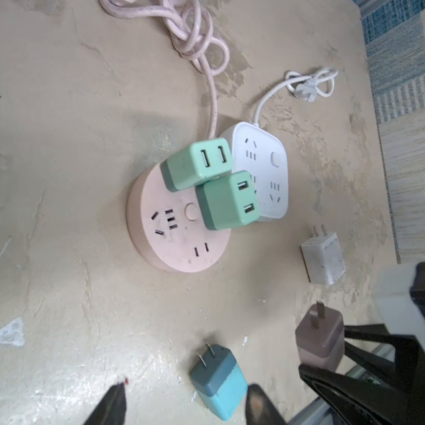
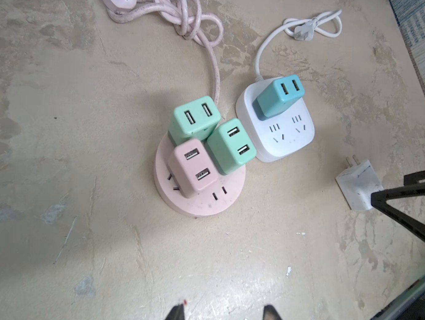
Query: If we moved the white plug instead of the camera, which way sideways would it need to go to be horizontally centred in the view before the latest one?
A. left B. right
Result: A.
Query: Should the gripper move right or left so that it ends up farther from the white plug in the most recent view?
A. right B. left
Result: B.
